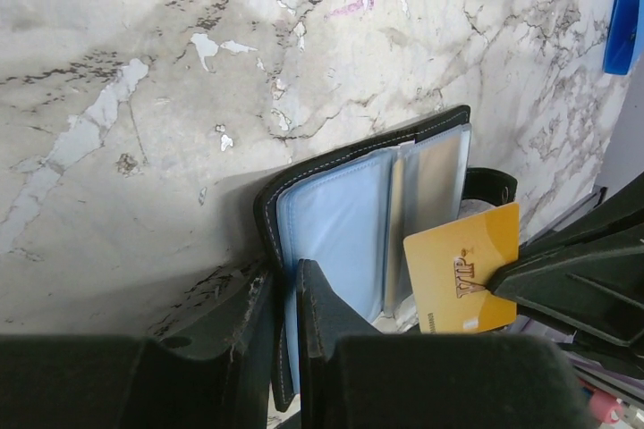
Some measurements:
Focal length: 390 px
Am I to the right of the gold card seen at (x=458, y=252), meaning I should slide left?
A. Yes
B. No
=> B. No
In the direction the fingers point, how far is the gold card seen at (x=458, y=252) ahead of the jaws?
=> 0.9in
